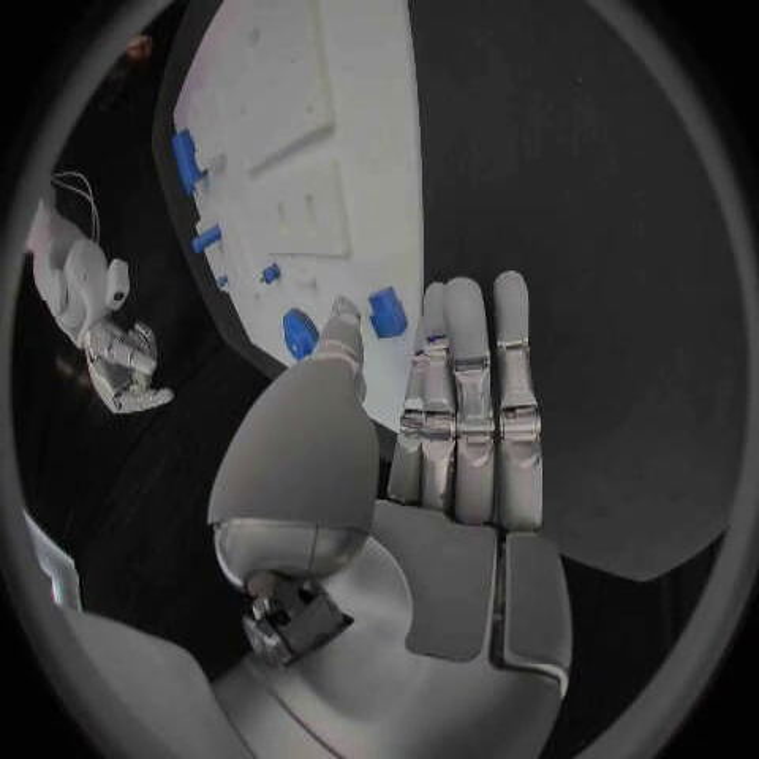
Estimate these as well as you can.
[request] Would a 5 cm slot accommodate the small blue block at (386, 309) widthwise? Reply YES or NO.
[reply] YES
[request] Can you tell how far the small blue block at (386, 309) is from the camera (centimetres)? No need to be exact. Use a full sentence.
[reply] The small blue block at (386, 309) appears at a camera distance of 14 cm.
